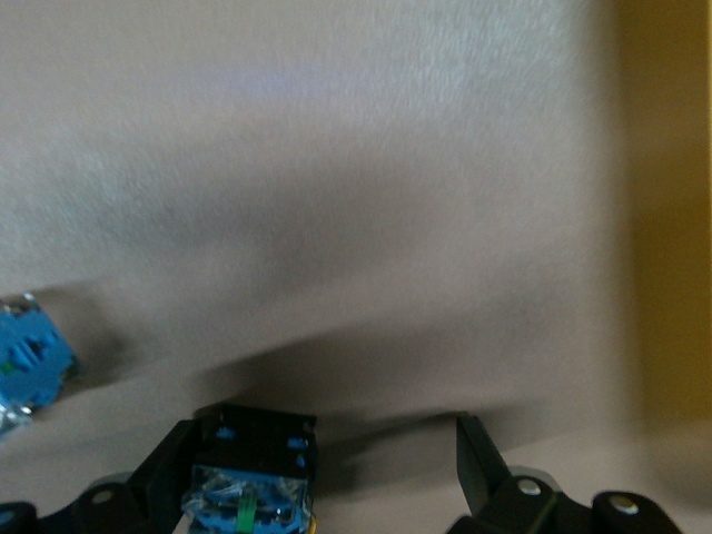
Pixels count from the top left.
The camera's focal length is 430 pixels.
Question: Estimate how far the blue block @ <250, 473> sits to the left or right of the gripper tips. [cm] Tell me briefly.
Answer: 1.9 cm to the left or so.

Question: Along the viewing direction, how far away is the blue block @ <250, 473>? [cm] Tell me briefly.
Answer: The depth is 11.8 cm.

